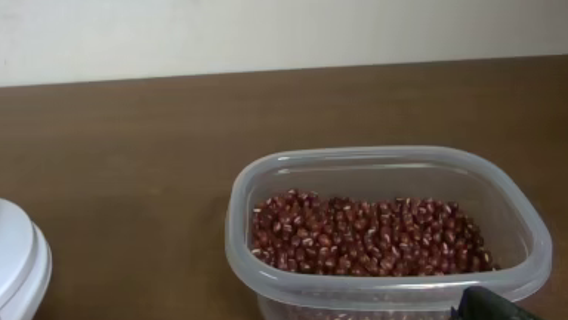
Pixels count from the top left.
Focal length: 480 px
Q: How far does the tub located at column 386, row 242 lie from the point of view of this shot? Roughly is fine. Don't use digits.
A: Twenty-nine centimetres.
Q: Distance of point column 434, row 140 from the lens? Roughly is fine. Don't use digits.
A: Forty-seven centimetres.
Q: Point column 34, row 300 — depth? Roughly is fine. Don't use digits.
A: Twenty-nine centimetres.
Q: depth check: point column 555, row 60 vs point column 127, row 153, which is farther
A: Point column 555, row 60.
Q: What's the z-distance of point column 308, row 91 from the camera? Roughly is fine. Don't use digits.
A: Fifty-seven centimetres.
Q: How much depth separates point column 468, row 180 from point column 335, row 33? Roughly is fine. Don't use digits.
A: Twenty-nine centimetres.
